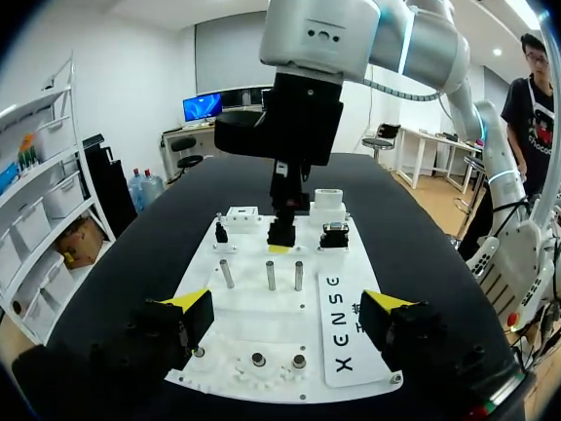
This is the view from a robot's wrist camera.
In the actual world, pixel 346,300 is how far from the white gear block located at 263,377, in cm? No need to be exact. Leave out the unit.
12
Measured from the camera, is pixel 266,295 farther than pixel 290,256? Return a boolean.
false
distance pixel 266,295 and pixel 205,363
In cm, please. No need to be exact. Leave out the unit.
10
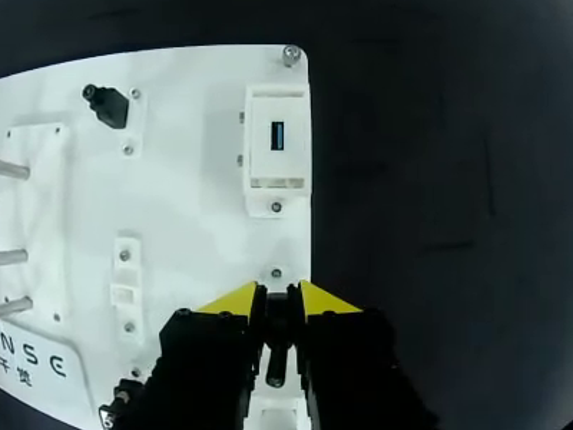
In the actual world, pixel 297,128 is how far from pixel 434,3, in cm? No need to be exact. Leave out the unit.
15
Measured from the camera, is pixel 297,128 farther than pixel 434,3? Return a boolean.
false
distance pixel 254,144 and pixel 463,224
In cm, please. No need to be exact. Leave out the unit.
13
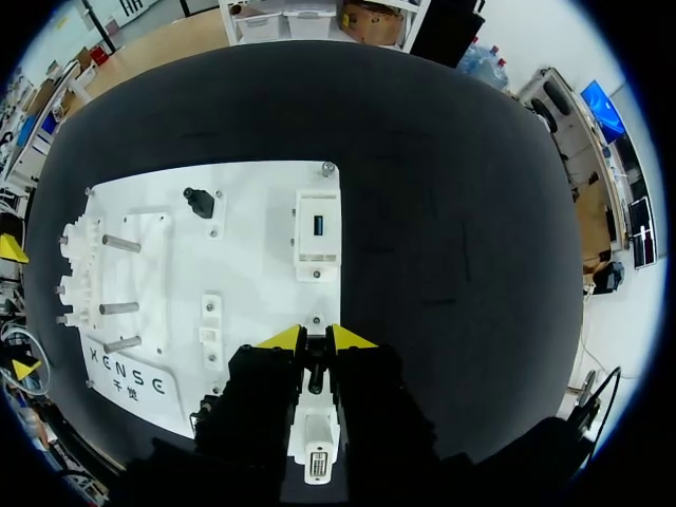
In the actual world, pixel 419,379 is how far from pixel 184,157, in cm? No need to be exact. Leave out the unit.
29
Measured from the camera, is pixel 158,287 farther than pixel 458,321? Return a boolean.
false
distance pixel 152,372 and pixel 185,374
In cm, please. No need to be exact. Leave out the unit.
4
